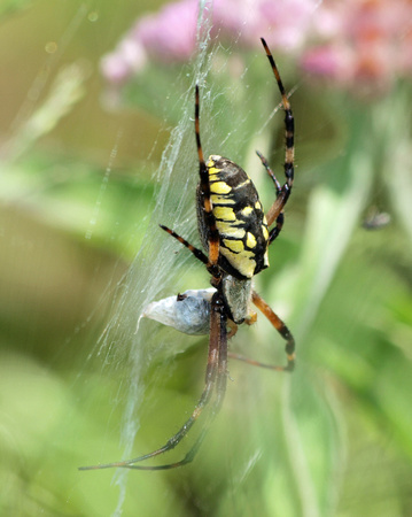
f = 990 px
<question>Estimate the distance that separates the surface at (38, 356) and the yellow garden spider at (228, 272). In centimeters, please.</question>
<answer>8.0 centimeters.</answer>
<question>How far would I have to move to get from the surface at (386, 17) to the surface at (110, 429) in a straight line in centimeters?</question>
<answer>9.9 centimeters.</answer>
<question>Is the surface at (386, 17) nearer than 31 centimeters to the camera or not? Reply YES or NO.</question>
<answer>YES.</answer>
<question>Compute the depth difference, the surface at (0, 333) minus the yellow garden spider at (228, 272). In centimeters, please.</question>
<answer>6.3 centimeters.</answer>
